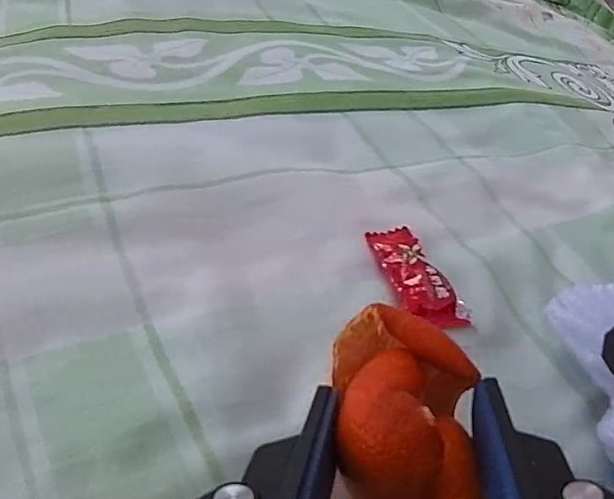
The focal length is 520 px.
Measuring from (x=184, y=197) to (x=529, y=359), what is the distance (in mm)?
137

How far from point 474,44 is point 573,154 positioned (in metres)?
0.15

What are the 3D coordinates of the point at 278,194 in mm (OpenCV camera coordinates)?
(-11, -21, 199)

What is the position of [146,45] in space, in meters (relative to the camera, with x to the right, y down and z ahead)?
(-0.090, -0.108, 0.255)

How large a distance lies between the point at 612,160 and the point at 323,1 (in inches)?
9.69

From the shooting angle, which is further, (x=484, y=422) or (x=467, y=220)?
(x=467, y=220)

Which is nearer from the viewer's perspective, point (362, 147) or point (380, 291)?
point (380, 291)

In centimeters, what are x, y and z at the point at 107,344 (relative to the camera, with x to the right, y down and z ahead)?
(-5.6, 2.5, 13.5)

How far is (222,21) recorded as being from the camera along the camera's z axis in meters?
0.29

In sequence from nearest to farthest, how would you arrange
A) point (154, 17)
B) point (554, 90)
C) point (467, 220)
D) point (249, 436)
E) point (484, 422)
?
point (484, 422) < point (249, 436) < point (467, 220) < point (154, 17) < point (554, 90)

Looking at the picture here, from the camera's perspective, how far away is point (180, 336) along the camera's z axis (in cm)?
14.4

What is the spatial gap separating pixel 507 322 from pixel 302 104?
5.68 inches

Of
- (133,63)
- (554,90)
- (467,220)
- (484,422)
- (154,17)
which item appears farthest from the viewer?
(554,90)

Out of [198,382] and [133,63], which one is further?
[133,63]

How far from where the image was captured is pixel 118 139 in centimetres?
19.7

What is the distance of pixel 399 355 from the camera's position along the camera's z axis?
11.9 cm

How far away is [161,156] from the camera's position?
196mm

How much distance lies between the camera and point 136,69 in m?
0.24

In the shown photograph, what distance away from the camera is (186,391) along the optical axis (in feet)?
0.43

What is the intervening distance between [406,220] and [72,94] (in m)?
0.16

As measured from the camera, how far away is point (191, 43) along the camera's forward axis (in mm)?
267

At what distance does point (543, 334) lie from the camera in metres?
0.18

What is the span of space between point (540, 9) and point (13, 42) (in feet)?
2.07
